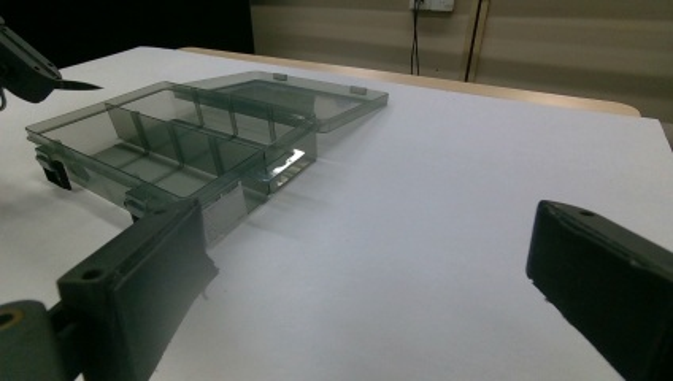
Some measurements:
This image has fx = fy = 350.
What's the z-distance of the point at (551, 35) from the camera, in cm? I'd estimate 127.2 centimetres.
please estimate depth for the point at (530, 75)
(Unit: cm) Roughly 137.5 centimetres from the viewpoint.
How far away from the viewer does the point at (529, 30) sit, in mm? It's 1294 millimetres away.
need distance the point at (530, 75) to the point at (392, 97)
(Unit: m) Just about 1.262 metres.
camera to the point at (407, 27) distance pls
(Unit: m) 1.454 metres or so.
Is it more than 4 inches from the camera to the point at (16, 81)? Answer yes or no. Yes
